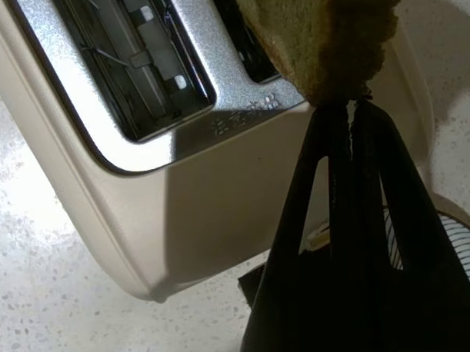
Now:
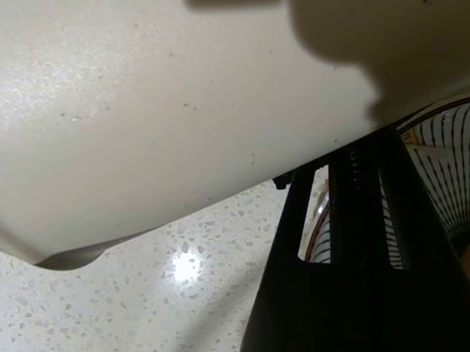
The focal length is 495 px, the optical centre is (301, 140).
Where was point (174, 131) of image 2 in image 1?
[217, 239]
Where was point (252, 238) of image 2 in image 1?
[217, 317]
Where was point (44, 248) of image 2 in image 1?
[158, 290]
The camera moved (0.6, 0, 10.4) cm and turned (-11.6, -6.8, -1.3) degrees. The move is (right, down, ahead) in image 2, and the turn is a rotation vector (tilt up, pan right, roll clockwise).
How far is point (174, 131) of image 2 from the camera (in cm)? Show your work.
Same point in image 1: (217, 239)
Lens distortion: small
With the camera's turn undone = (217, 239) rotated by (11.6, 6.8, 1.3) degrees = (277, 136)
Disparity in x = 277 - 174 = 103 px
Pixels from centre = 277 - 301 = -24 px
Depth = (focal length * move right - pixels from centre * move ahead) / disparity = (495 * 0.6 - (-24) * 10.4) / 103 = (297 - (-249.6)) / 103 = 546.6 / 103 = 5.3 cm
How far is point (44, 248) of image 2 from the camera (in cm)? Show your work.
Same point in image 1: (158, 290)
Lens distortion: small
With the camera's turn undone = (158, 290) rotated by (11.6, 6.8, 1.3) degrees = (222, 181)
Disparity in x = 222 - 44 = 178 px
Pixels from centre = 222 - 301 = -79 px
Depth = (focal length * move right - pixels from centre * move ahead) / disparity = (495 * 0.6 - (-79) * 10.4) / 178 = (297 - (-821.6)) / 178 = 1118.6 / 178 = 6.3 cm
